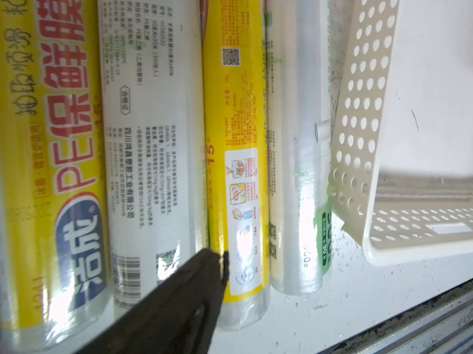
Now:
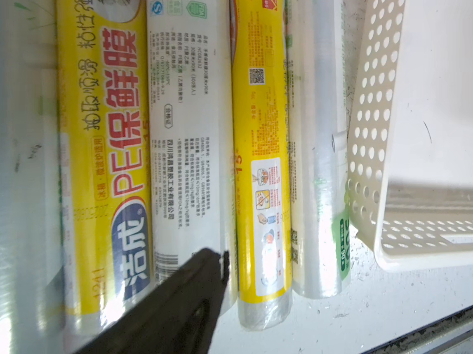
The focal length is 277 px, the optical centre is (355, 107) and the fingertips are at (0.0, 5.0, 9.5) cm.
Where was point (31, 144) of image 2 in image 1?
out of view
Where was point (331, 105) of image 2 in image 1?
[315, 92]
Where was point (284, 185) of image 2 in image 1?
[262, 178]
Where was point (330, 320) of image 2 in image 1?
[308, 311]
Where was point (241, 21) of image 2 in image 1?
out of view
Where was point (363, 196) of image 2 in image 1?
[351, 188]
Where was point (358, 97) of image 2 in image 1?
[346, 84]
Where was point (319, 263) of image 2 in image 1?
[299, 259]
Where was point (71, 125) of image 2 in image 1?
out of view
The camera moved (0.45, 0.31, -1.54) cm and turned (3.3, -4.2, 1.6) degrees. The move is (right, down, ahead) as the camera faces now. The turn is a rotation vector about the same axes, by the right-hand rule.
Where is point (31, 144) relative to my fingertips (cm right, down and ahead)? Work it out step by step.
Match in image 1: out of view, so can't triangulate
Depth by eye ≈ 14.1 cm
Right of the camera = (x − centre x) × depth ÷ focal length = (31 − 355) × 14.1 ÷ 277 = -16.5 cm
Down from the camera = (y − centre y) × depth ÷ focal length = (144 − 107) × 14.1 ÷ 277 = 1.9 cm
Offset = (right, down, depth) − fingertips = (-16.5, 1.9, 14.1) − (0.0, 5.0, 9.5) = (-16.5, -3.1, 4.6) cm
Between the fingers? no
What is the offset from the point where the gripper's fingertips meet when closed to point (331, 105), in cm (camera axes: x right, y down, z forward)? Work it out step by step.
Match in image 1: (315, 92)
Lens distortion: small
Corrected for the turn = (315, 92) rotated by (-3.3, 4.2, -1.6) degrees = (335, 109)
Parallax in x = 335 − 331 = 4 px, too small to triangulate
Depth by eye ≈ 21.7 cm
Right of the camera = (x − centre x) × depth ÷ focal length = (331 − 355) × 21.7 ÷ 277 = -1.9 cm
Down from the camera = (y − centre y) × depth ÷ focal length = (105 − 107) × 21.7 ÷ 277 = -0.2 cm
Offset = (right, down, depth) − fingertips = (-1.9, -0.2, 21.7) − (0.0, 5.0, 9.5) = (-1.9, -5.2, 12.2) cm
Between the fingers? no
